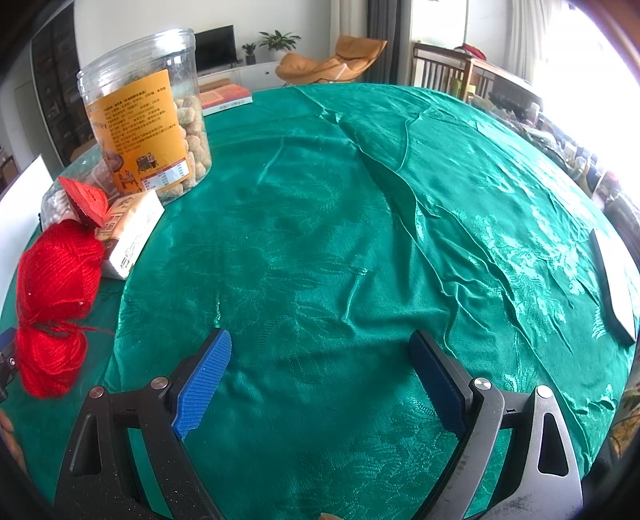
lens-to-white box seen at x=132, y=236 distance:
12.6 centimeters
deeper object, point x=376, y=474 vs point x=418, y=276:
point x=418, y=276
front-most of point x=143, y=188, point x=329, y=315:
point x=329, y=315
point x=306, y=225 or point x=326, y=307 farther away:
point x=306, y=225
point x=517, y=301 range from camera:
10.6 centimeters
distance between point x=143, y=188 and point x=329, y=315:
16.3 centimeters
